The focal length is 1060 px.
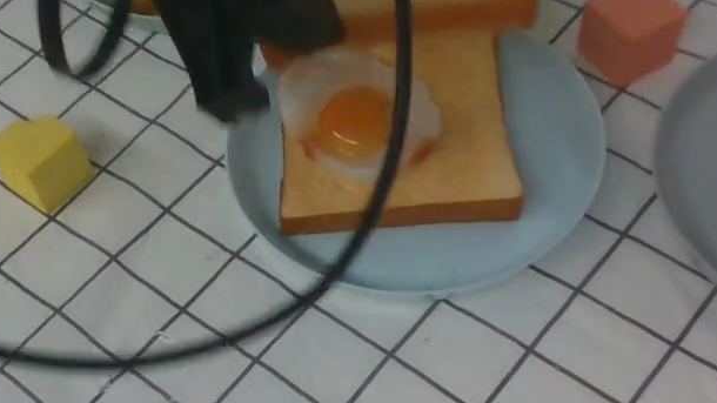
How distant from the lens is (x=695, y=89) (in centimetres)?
57.7

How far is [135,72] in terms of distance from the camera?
24.30 inches

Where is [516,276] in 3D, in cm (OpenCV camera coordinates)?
(7.5, 3.7, 52.5)

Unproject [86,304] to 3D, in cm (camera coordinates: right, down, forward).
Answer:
(-13.5, 5.1, 51.8)

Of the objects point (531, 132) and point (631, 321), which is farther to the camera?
point (531, 132)

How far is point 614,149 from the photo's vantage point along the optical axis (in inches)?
22.46

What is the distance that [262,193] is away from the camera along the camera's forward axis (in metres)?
0.55

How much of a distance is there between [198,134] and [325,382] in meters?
0.17

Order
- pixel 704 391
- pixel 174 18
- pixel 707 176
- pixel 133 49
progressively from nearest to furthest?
pixel 174 18
pixel 704 391
pixel 707 176
pixel 133 49

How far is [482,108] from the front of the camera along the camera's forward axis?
1.818ft

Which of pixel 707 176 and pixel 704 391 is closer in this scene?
pixel 704 391

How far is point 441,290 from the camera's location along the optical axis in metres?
0.50

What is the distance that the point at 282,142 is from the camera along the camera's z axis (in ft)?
1.86

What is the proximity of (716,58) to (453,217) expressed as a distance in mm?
162

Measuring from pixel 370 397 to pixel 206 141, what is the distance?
0.18 metres

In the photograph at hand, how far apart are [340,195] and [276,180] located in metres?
0.04

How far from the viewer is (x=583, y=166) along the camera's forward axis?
550 millimetres

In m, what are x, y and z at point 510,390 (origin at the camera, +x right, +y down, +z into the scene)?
(0.068, 0.085, 0.486)

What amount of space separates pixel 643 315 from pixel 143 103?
0.949 ft

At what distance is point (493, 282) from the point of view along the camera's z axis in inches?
20.49

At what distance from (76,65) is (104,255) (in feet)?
0.45

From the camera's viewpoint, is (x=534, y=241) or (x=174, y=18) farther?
(x=534, y=241)

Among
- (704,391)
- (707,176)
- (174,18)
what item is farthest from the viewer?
(707,176)
